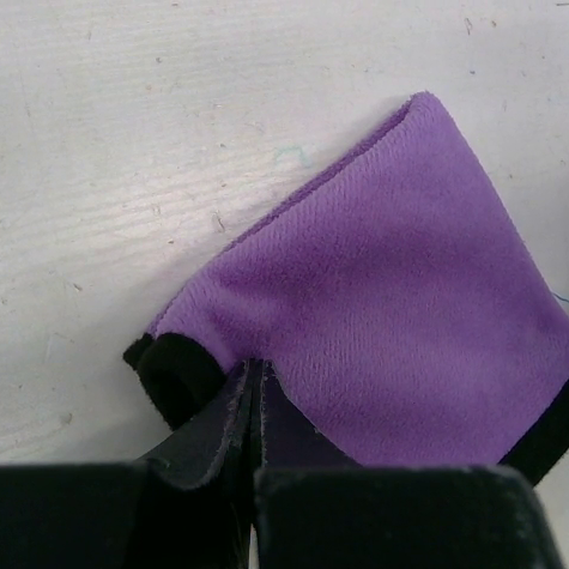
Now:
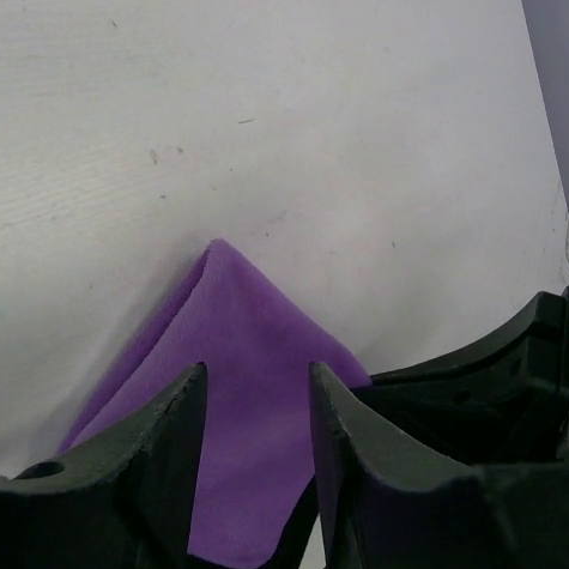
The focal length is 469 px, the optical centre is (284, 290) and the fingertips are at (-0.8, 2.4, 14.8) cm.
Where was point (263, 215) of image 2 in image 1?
out of view
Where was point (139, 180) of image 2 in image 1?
[451, 48]
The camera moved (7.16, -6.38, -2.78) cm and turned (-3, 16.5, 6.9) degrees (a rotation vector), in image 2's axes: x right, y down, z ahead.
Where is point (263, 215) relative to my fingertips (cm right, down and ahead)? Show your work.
In image 1: out of view, so can't triangulate
Depth ≈ 27.5 cm
Right of the camera = (x - centre x) · depth / focal length = (263 - 284) · 27.5 / 469 = -1.2 cm
Down from the camera = (y - centre y) · depth / focal length = (215 - 290) · 27.5 / 469 = -4.4 cm
Offset = (right, down, depth) - fingertips = (-1.2, -4.4, 27.5) - (-0.8, 2.4, 14.8) = (-0.4, -6.8, 12.7) cm
If I closed now, would that point be between the fingertips? no
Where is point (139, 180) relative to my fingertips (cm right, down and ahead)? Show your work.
In image 1: (451, 48)
Lens distortion: small
Corrected for the turn = (451, 48) rotated by (3, -16.5, -6.9) degrees = (282, 19)
Parallax in y = 19 - 180 = -161 px
Pixels from centre = 19 - 290 = -271 px
Depth = (focal length · move down - pixels from centre · move ahead) / parallax = (469 · (-6.38) - (-271) · (-2.78)) / (-161) = (-2992.22 - 753.38) / (-161) = -3745.6 / (-161) = 23.3 cm
Right of the camera = (x - centre x) · depth / focal length = (139 - 284) · 23.3 / 469 = -7.2 cm
Down from the camera = (y - centre y) · depth / focal length = (180 - 290) · 23.3 / 469 = -5.5 cm
Offset = (right, down, depth) - fingertips = (-7.2, -5.5, 23.3) - (-0.8, 2.4, 14.8) = (-6.4, -7.9, 8.5) cm
If I closed now, would that point be between the fingertips? no
